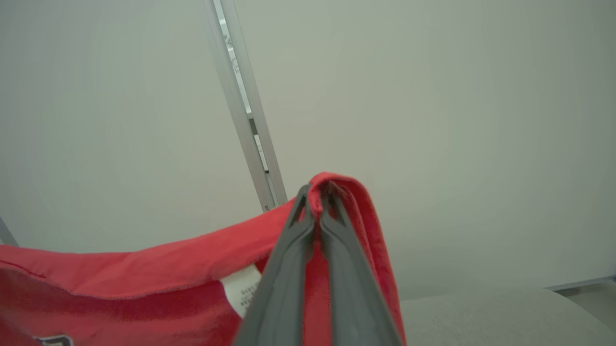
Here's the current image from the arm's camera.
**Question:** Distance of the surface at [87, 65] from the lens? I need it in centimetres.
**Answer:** about 61.6 centimetres

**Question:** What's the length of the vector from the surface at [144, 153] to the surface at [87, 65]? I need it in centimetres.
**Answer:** about 27.4 centimetres

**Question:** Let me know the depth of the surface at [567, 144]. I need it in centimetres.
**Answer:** about 56.8 centimetres

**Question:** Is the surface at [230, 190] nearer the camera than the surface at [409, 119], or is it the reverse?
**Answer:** the surface at [409, 119]

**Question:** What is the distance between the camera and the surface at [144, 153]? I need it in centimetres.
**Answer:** about 67.7 centimetres

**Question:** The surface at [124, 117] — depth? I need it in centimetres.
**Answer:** about 65.1 centimetres

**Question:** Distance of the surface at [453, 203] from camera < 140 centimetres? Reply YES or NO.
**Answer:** YES

